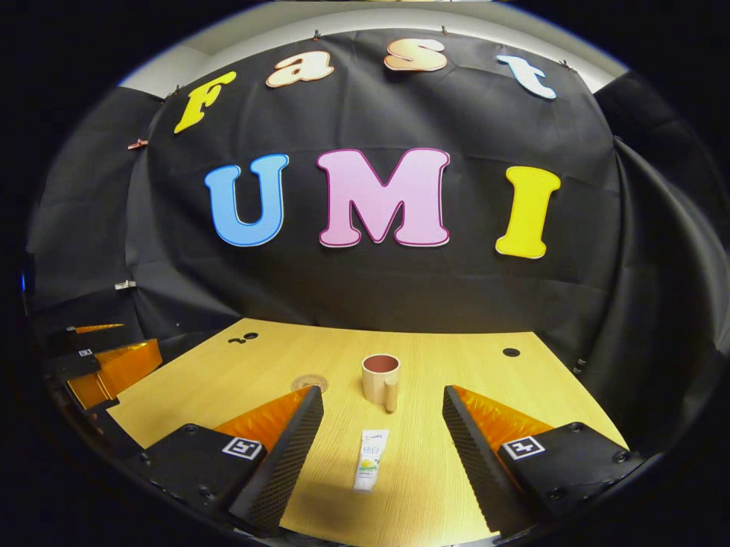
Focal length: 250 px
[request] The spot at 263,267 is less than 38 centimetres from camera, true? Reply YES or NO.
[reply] NO
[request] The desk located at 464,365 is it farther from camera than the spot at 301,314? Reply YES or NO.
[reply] NO
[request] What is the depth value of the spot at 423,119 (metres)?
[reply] 0.525 metres
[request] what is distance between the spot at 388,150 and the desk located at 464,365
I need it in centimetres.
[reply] 66.6 centimetres
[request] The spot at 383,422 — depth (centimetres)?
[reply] 38.1 centimetres
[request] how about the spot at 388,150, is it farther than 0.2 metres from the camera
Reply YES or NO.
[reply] YES
